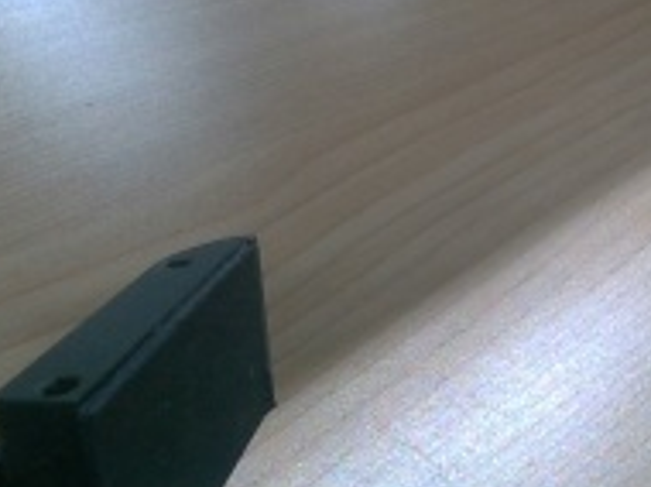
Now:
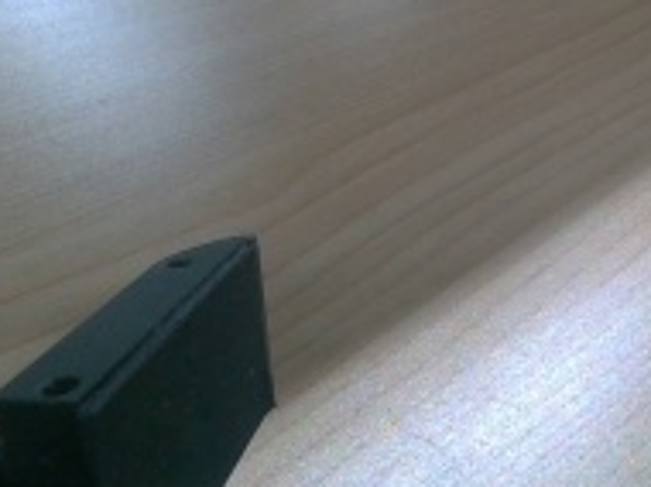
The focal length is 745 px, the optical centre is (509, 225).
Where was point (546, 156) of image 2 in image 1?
[536, 159]
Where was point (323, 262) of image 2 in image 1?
[310, 266]
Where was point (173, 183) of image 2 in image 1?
[159, 186]
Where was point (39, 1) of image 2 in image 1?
[26, 2]
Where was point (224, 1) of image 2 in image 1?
[213, 3]
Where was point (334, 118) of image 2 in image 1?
[322, 121]
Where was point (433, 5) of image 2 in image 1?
[424, 7]
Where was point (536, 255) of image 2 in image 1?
[525, 260]
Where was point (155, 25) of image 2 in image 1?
[144, 27]
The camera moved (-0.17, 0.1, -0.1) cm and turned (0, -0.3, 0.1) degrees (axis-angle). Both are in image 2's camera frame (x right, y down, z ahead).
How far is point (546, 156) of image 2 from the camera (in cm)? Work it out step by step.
Match in image 1: (536, 159)
Lens distortion: small
Corrected for the turn = (536, 159) rotated by (0, 0.3, -0.1) degrees = (540, 159)
Shift in x = 540 - 546 = -6 px, too small to triangulate
Depth ~ 20.6 cm
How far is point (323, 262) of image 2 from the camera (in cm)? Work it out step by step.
Match in image 1: (310, 266)
Lens distortion: small
Corrected for the turn = (310, 266) rotated by (0, 0.3, -0.1) degrees = (314, 266)
Shift in x = 314 - 323 = -9 px, too small to triangulate
Depth ~ 17.1 cm
